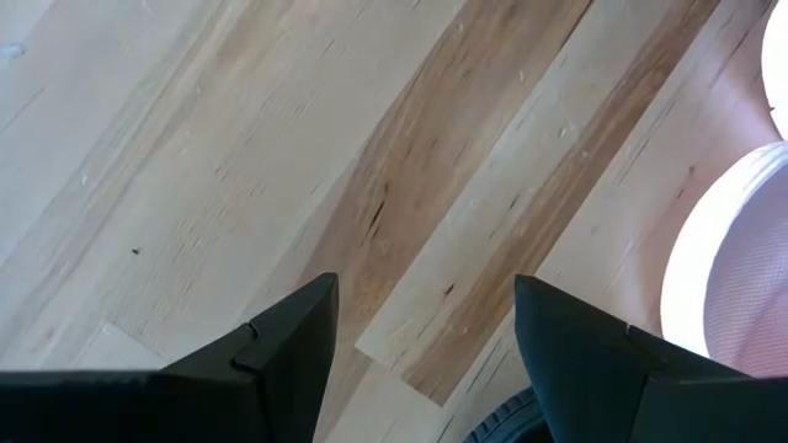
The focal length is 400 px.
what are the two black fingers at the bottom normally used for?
gripping and picking things up
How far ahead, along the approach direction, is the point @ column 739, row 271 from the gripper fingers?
5.6 centimetres
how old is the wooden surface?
i can't tell its age from a photo.
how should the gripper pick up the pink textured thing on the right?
grip it gently by its raised white edge and lift slowly.
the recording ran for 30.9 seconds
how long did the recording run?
30.9 seconds
